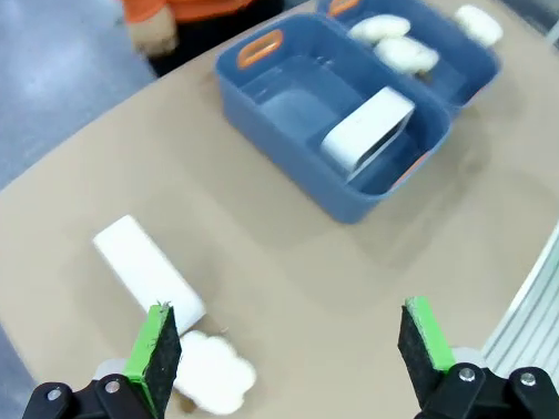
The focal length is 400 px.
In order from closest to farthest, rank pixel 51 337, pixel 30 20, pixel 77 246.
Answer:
pixel 51 337 → pixel 77 246 → pixel 30 20

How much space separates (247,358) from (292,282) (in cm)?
10.5

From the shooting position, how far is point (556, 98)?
0.677 metres

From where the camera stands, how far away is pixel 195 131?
0.546 m

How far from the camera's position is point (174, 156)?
526 millimetres

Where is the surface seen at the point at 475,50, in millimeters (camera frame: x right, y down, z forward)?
(330, -270, 588)

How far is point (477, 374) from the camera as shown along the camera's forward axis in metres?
0.094

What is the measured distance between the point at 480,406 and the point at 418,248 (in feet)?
1.437

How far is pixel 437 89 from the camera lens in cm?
61.9

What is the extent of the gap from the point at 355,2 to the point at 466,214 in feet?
1.343

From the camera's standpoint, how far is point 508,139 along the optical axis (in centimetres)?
60.7

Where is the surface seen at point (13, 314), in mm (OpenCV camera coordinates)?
(-337, 133, 420)

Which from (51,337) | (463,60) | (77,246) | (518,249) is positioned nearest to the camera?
(51,337)

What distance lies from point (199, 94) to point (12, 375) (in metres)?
1.186

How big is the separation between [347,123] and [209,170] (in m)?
0.189

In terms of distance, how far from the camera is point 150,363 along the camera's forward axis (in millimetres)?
111

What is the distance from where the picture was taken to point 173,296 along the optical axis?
385 mm

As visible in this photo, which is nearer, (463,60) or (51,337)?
(51,337)

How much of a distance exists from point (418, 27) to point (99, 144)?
570mm

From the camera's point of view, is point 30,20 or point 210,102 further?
point 30,20

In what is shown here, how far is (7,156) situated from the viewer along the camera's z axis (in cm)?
135.9

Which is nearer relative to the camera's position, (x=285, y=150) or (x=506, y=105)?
(x=285, y=150)

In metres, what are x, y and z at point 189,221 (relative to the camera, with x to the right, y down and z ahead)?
(-0.113, 0.015, 0.493)
